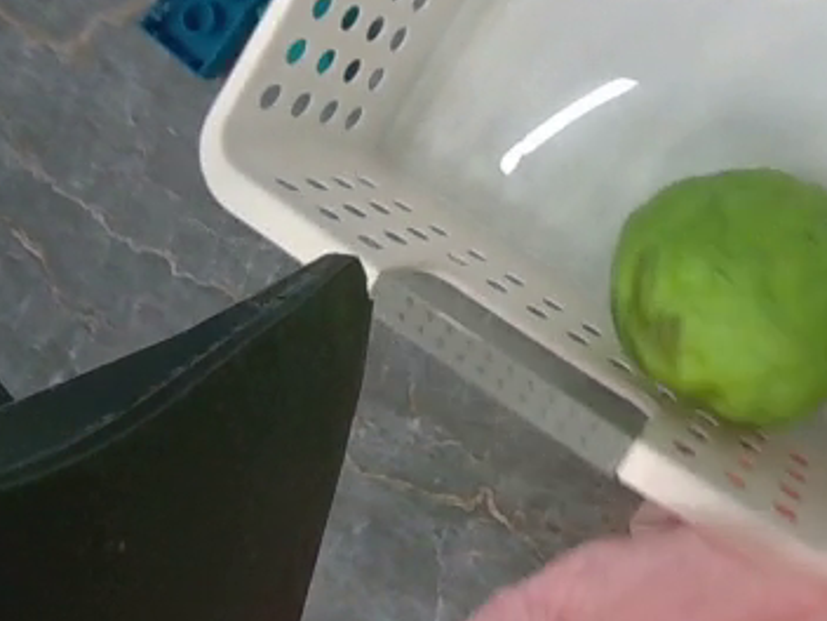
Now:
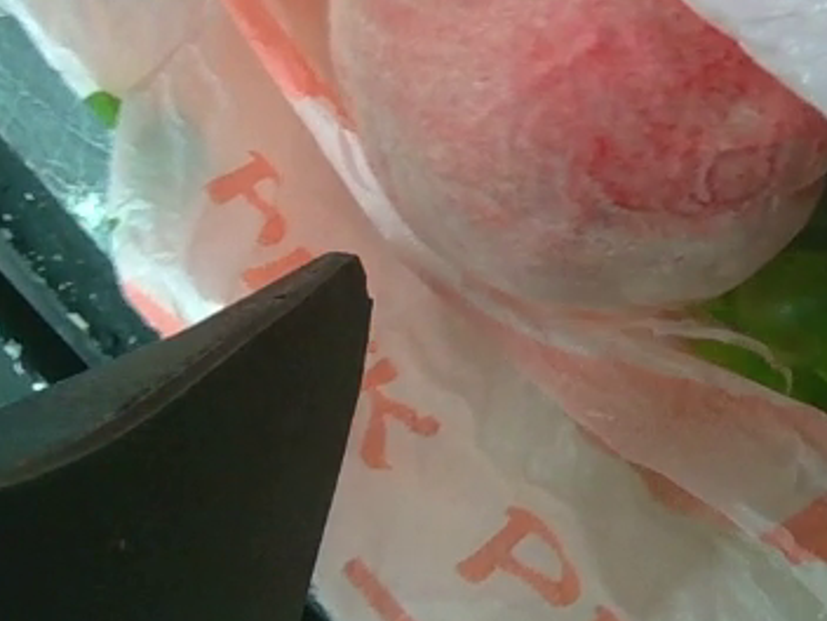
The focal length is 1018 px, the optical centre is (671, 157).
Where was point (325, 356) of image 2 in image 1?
on the gripper
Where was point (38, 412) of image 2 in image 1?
on the gripper
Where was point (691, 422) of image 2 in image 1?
out of view
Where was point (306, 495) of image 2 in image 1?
on the gripper
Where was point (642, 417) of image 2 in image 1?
out of view
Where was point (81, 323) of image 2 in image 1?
out of view
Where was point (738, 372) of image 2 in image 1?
out of view
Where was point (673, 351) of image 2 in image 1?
out of view
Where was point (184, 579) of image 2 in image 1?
on the gripper
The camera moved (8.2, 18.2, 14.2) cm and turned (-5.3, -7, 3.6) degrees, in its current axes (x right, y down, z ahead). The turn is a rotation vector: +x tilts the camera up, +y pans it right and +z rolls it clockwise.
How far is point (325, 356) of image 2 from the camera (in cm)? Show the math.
Same point in image 1: it moves with the camera, so can't triangulate
Depth by eye ≈ 13.0 cm
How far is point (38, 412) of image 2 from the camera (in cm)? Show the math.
Same point in image 1: it moves with the camera, so can't triangulate
Depth by eye ≈ 8.9 cm
